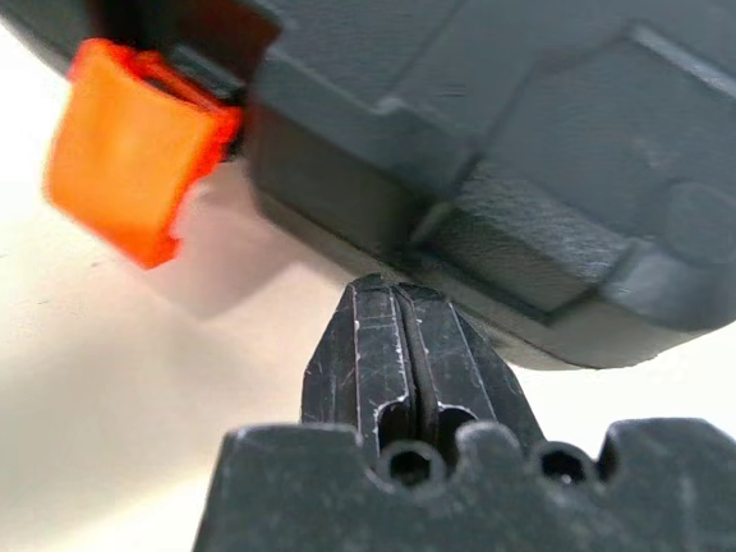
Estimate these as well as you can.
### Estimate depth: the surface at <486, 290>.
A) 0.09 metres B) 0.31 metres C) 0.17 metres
A

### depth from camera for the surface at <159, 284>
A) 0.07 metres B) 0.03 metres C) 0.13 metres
C

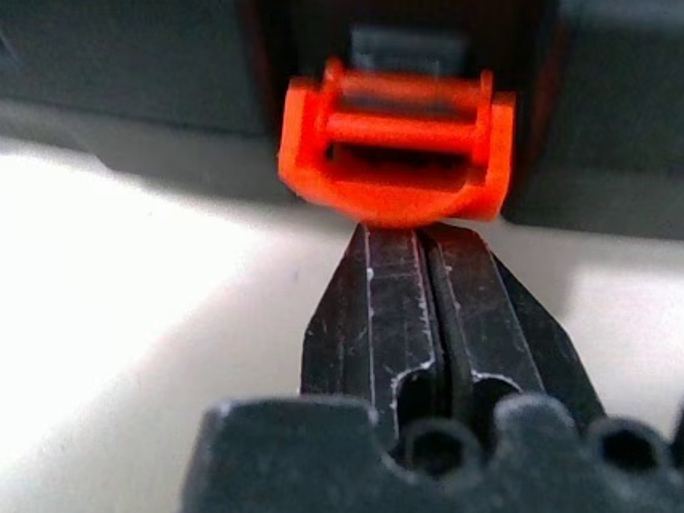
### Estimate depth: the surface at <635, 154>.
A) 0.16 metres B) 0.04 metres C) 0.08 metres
C

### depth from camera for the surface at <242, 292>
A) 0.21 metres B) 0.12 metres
B

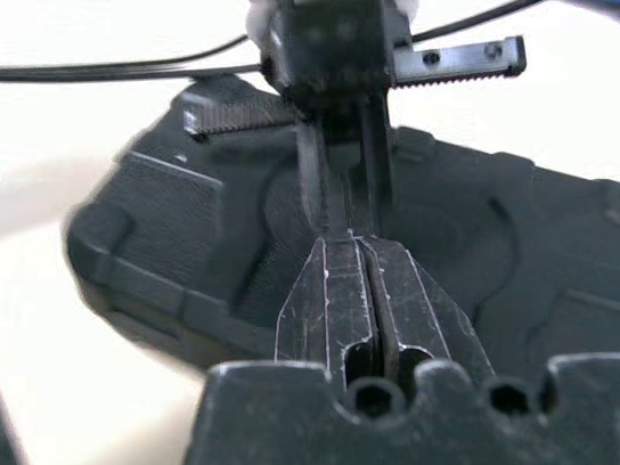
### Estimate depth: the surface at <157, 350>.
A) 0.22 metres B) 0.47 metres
A

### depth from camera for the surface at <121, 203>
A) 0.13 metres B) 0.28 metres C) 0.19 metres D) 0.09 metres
C

